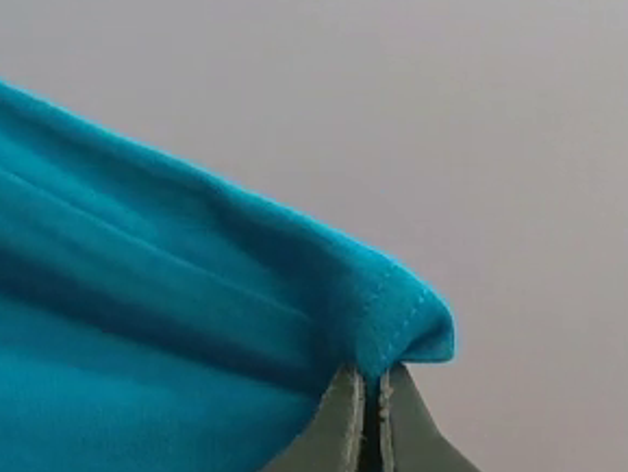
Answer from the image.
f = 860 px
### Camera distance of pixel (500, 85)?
Approximately 623 mm

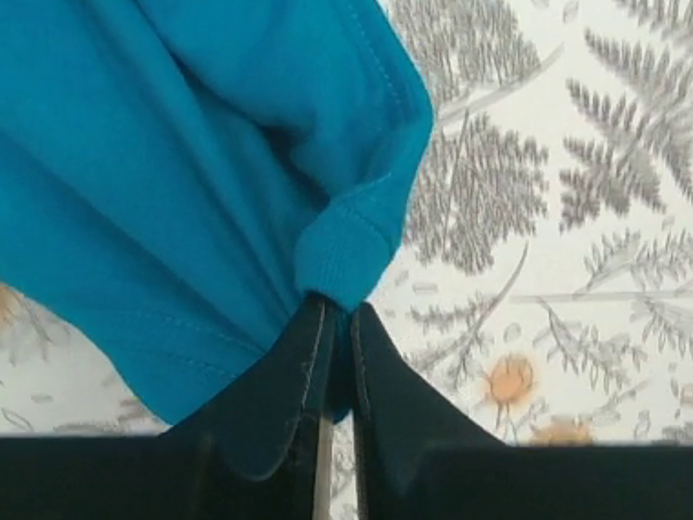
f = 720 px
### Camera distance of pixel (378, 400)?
Approximately 91 mm

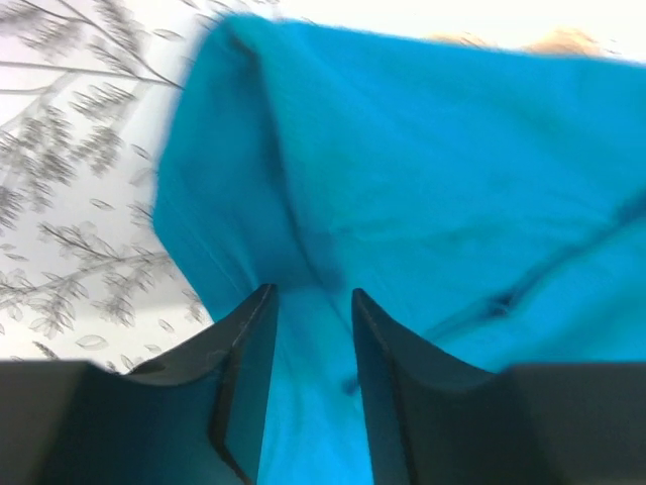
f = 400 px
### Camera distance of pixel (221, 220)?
Approximately 140 mm

